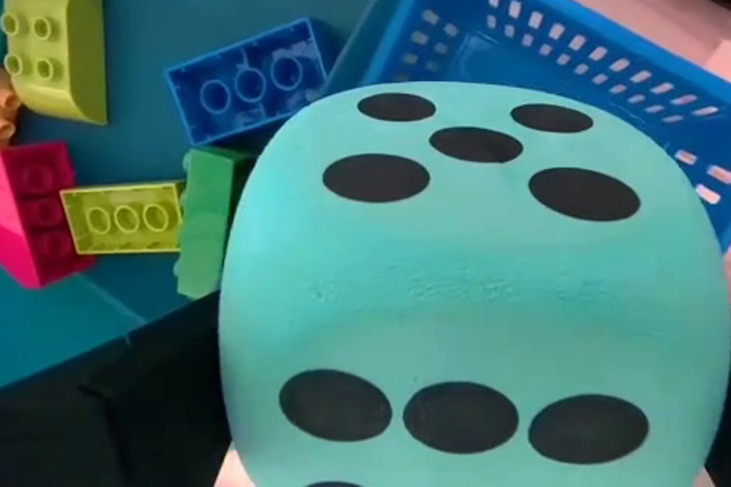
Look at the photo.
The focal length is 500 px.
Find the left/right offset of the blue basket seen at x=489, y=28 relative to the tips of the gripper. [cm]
1.8 cm right
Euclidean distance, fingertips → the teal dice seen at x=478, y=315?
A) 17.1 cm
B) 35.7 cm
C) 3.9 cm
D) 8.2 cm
C) 3.9 cm
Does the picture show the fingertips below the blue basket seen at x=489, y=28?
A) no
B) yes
B) yes
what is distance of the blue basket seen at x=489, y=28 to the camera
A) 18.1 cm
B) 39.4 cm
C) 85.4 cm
A) 18.1 cm
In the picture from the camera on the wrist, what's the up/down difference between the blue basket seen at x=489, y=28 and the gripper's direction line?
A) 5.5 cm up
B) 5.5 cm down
A) 5.5 cm up
